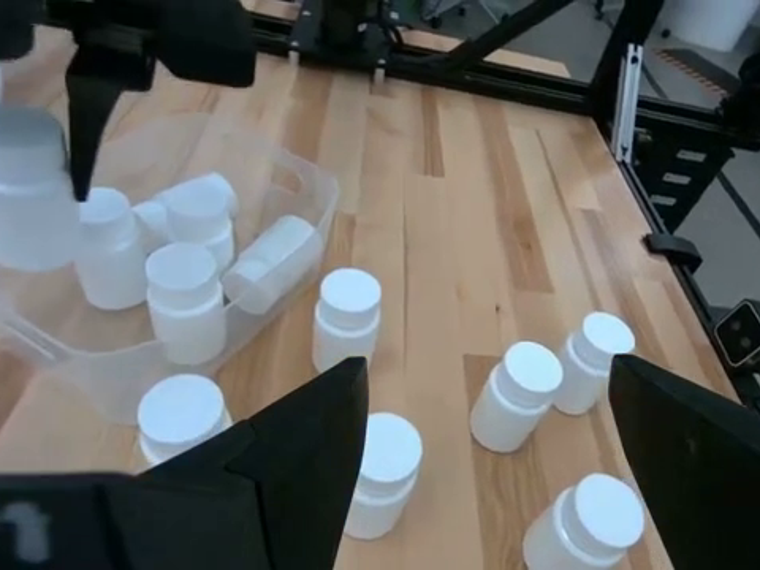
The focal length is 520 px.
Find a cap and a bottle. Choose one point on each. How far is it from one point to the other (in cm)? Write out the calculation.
Cap: pixel (10, 133), depth ≈ 21.5 cm
Bottle: pixel (524, 380), depth ≈ 28.7 cm
Difference across the image ≈ 25.6 cm
Depth difference = 28.7 - 21.5 = 7.2 cm
Distance = √(difference across the image² + depth difference²) = √(25.6² + 7.2²) = 26.6 cm
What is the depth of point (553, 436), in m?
0.349
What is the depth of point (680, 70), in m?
3.636
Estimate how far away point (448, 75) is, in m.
0.697
